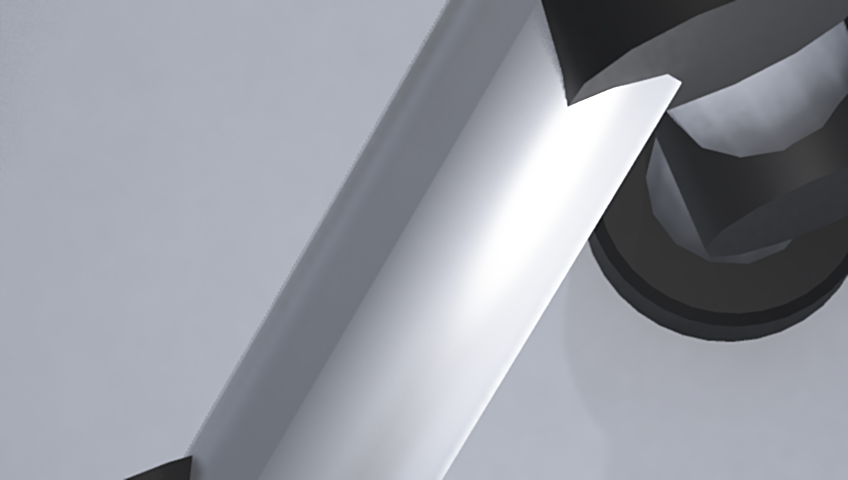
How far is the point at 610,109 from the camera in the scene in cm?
79.0

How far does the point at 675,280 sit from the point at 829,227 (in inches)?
2.33

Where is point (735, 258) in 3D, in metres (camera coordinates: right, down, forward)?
(0.111, 0.007, 1.145)

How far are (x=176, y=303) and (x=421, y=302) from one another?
395 millimetres

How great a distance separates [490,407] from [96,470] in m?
0.146

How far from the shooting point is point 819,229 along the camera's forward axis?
1.155m

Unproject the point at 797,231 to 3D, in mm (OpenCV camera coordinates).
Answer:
(123, -3, 1057)

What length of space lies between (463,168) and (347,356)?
57 mm

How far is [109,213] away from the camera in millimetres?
1193

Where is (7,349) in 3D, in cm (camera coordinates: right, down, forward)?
(-15.4, 4.0, 118.1)

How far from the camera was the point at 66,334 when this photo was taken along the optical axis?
118.2cm

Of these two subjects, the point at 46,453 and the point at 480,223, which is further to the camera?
the point at 46,453

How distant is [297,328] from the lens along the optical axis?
2.675 ft

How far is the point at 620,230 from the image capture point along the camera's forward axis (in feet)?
3.789

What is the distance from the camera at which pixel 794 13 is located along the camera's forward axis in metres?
0.787

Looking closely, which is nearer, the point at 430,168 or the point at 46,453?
the point at 430,168

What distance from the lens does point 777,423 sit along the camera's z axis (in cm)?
117.3

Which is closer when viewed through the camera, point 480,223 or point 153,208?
point 480,223

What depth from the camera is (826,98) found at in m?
0.973

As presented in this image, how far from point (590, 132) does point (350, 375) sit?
8.7 cm
